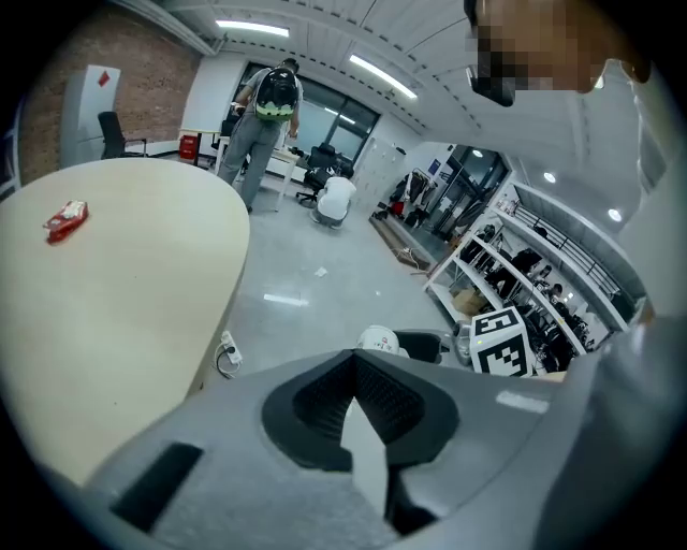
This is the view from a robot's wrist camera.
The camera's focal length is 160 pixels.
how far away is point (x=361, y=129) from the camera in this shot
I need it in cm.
From where the picture was taken, point (x=361, y=129) is about 332.8 centimetres away.

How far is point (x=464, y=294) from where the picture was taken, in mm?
Along the camera's viewing axis, point (x=464, y=294) is 1688 millimetres out.

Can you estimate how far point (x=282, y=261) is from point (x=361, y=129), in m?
The distance of point (x=361, y=129) from point (x=282, y=261) is about 4.164 metres.

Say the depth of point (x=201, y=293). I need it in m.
From where the picture was taken, point (x=201, y=293) is about 0.134 metres away.

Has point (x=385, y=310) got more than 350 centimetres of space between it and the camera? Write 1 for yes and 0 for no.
0

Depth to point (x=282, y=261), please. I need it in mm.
From the lens, point (x=282, y=261) is about 1359 millimetres away.

